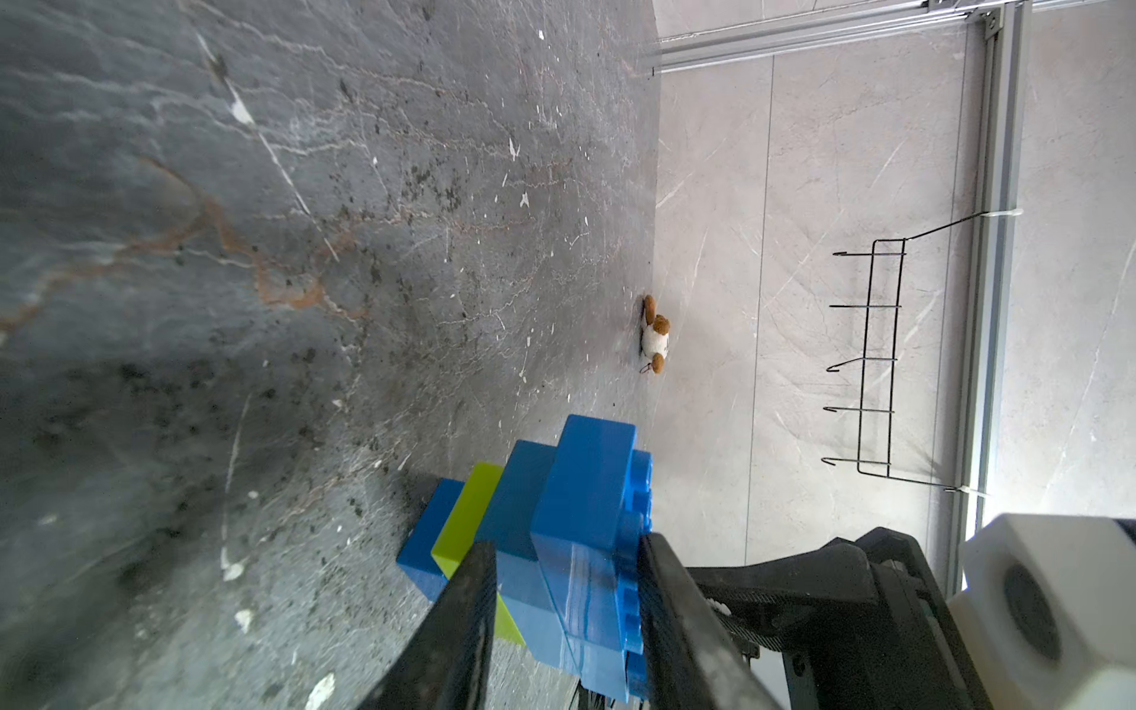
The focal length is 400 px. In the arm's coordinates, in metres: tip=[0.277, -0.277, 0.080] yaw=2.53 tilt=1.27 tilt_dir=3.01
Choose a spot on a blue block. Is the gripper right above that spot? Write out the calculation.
Blue block: pixel (416, 560)
Going straight down, the gripper lands at: (566, 564)
Error right in the picture ≈ 0.022 m (as if seen from straight overhead; perspective puts the point's pixel left of the landing spot)
Error up in the picture ≈ -0.020 m
Picture right, in the arm's axes = (cos(yaw), sin(yaw)) = (cos(2.53), sin(2.53)) = (-0.819, 0.574)
Picture up, in the arm's axes = (-sin(yaw), cos(yaw)) = (-0.574, -0.819)
Move = error right × picture right + error up × picture up = 0.022 × (-0.819, 0.574) + (-0.020) × (-0.574, -0.819) = (-0.007, 0.029) m
Goal = tip + move = (0.277, -0.277) + (-0.007, 0.029) = (0.270, -0.248) m
Length of the move = √((-0.007)² + 0.029²) = 0.030 m
Lined up (within 0.02 m)? 0.030 ≥ 0.02, so no
